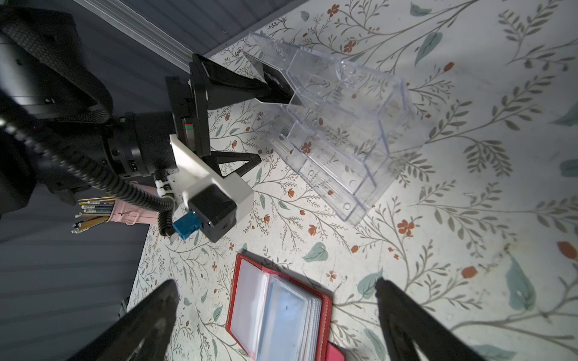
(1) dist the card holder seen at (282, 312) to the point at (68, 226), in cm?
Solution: Approximately 61.0 cm
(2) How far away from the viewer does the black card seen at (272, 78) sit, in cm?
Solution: Approximately 21.7 cm
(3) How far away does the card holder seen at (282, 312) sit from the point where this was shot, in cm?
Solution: Approximately 23.5 cm
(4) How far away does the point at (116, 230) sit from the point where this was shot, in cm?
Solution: Approximately 58.3 cm
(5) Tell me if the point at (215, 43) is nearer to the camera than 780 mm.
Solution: Yes
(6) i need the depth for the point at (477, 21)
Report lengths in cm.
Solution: Approximately 17.9 cm
